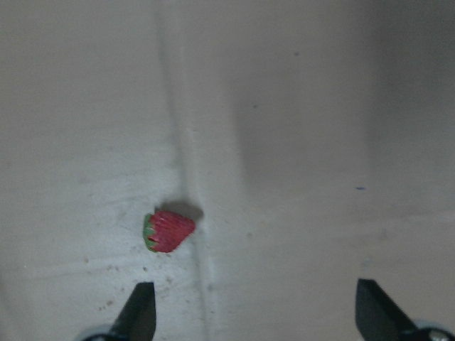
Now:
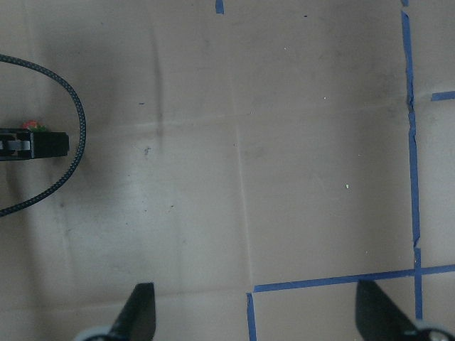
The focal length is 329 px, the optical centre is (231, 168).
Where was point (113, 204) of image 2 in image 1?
out of view
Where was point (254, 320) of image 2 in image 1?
out of view
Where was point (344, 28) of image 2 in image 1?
out of view
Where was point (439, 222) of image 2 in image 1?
out of view
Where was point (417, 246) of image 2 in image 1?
out of view
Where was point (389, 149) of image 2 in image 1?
out of view
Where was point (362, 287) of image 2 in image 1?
on the gripper
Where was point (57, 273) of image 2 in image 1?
out of view
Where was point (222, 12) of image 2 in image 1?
out of view
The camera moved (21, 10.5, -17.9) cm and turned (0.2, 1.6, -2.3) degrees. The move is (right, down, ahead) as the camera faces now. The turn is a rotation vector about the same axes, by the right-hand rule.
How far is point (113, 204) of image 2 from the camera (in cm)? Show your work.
Match in image 1: out of view, so can't triangulate
Depth by eye ≈ 44.8 cm
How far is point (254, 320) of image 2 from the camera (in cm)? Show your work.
Match in image 1: out of view, so can't triangulate
Depth by eye ≈ 46.6 cm
